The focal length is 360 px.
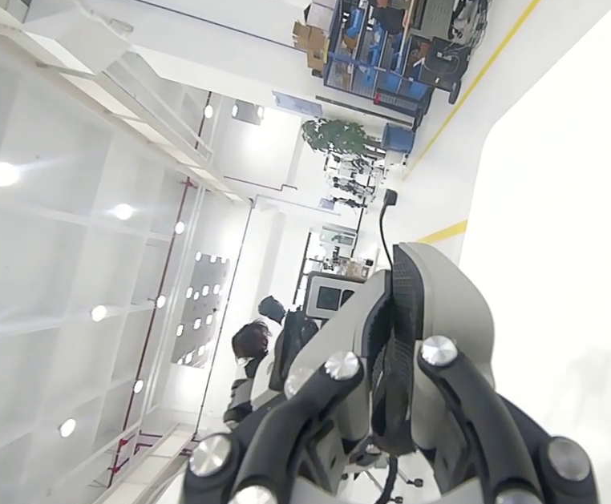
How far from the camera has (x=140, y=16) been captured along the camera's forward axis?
16.306ft

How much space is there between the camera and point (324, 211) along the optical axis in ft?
23.745

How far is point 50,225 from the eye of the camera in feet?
17.650

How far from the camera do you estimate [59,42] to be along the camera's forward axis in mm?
4511

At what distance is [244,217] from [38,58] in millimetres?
3517

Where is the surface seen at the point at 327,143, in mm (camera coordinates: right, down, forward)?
(411, -1679, 5708)

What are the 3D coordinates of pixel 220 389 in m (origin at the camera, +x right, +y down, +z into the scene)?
(-1.502, 2.633, 7.255)

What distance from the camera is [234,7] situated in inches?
191.12

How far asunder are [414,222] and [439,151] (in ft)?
2.781

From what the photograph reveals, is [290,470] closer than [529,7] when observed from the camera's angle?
Yes

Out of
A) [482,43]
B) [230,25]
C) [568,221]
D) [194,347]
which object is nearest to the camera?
[568,221]

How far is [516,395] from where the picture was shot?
0.384 meters

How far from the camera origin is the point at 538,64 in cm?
185.9

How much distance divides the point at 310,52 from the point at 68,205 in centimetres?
377.4

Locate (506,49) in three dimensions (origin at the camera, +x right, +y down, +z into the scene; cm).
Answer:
(147.3, -149.6, 239.2)

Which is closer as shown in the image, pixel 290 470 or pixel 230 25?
pixel 290 470

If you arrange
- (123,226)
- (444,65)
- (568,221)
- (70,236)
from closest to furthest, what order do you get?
(568,221), (444,65), (70,236), (123,226)

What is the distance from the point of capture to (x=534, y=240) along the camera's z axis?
41.7 cm

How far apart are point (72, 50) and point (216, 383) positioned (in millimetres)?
5420

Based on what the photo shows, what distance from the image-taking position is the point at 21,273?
5080 mm

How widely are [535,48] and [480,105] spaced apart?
2.469 ft

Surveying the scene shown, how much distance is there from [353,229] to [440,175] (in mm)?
3556
